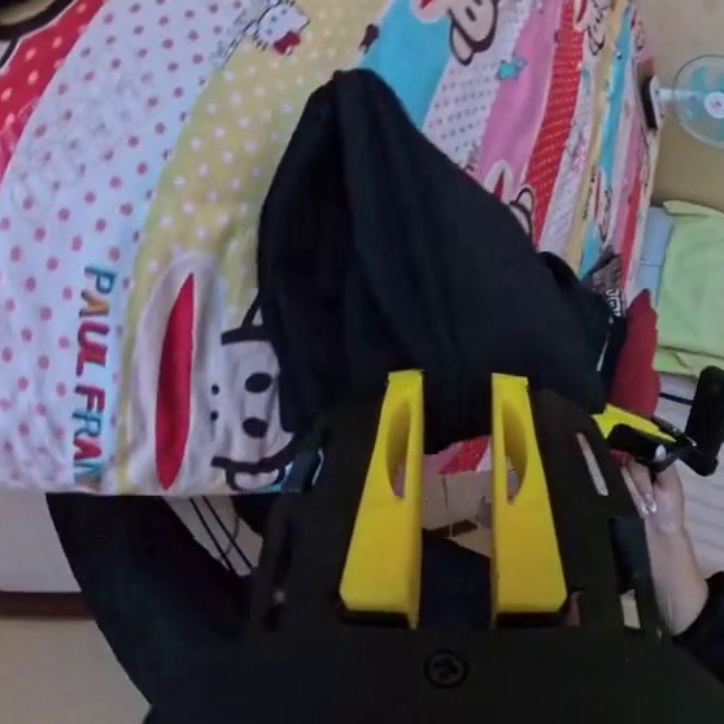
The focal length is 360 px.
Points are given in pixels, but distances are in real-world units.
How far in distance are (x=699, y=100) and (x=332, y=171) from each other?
1296 mm

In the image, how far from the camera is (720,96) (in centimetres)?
55.2

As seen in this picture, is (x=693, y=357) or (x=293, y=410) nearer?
(x=293, y=410)

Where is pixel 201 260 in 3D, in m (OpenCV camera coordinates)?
(-0.114, -0.069, 0.244)

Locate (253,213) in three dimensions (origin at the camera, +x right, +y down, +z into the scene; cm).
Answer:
(-8.4, -10.7, 26.0)

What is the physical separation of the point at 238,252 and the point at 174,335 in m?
0.072

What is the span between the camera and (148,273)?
223mm

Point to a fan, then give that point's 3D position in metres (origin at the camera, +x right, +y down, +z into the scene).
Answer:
[716,101], at (0.992, -0.853, 0.574)

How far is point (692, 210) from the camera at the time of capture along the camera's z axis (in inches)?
50.64

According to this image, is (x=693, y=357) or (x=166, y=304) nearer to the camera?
(x=166, y=304)

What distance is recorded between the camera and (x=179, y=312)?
241 mm

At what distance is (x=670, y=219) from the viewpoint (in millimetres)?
1407

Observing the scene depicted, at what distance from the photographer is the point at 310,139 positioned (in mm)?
241

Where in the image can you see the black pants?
(406, 267)

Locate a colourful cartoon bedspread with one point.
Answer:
(95, 138)

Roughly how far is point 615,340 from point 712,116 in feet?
3.085

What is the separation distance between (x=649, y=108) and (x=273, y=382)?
133.6 centimetres

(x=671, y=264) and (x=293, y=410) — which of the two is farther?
(x=671, y=264)

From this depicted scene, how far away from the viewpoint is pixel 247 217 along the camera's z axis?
25.7 cm

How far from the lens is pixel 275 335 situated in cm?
27.8
